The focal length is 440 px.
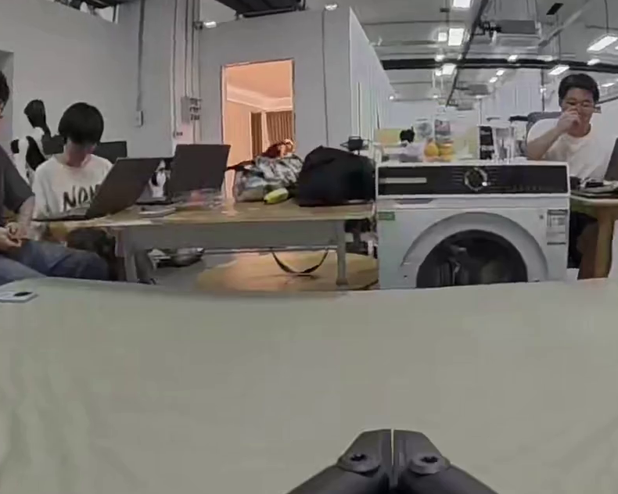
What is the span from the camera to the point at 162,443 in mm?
446

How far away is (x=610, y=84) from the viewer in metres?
6.23

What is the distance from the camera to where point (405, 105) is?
23.796ft

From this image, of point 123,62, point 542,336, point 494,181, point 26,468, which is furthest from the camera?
point 123,62

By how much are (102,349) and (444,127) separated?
1.36 metres

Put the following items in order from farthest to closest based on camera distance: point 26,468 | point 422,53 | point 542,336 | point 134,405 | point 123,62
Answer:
point 422,53
point 123,62
point 542,336
point 134,405
point 26,468

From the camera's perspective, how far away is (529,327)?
2.229 feet

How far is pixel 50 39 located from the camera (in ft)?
14.82

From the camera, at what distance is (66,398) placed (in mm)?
542

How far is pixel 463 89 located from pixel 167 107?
16.111ft

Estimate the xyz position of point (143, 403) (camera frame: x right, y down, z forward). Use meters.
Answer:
(-0.218, 0.199, 0.534)

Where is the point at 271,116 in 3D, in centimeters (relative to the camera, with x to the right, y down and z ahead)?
(-59.6, -191.9, 640.7)

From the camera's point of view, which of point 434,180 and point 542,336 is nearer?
point 542,336

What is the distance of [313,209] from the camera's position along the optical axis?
1.22 m

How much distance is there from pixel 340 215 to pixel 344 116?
17.378 ft

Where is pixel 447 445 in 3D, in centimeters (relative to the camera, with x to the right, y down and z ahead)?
(13.3, 20.3, 40.6)

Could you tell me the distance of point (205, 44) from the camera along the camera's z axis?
6.16 metres

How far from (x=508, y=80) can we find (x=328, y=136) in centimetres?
357.8

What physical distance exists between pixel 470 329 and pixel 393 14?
25.076 ft

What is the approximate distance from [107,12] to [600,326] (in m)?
7.07

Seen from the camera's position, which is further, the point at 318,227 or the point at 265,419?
the point at 318,227

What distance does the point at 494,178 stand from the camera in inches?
46.81
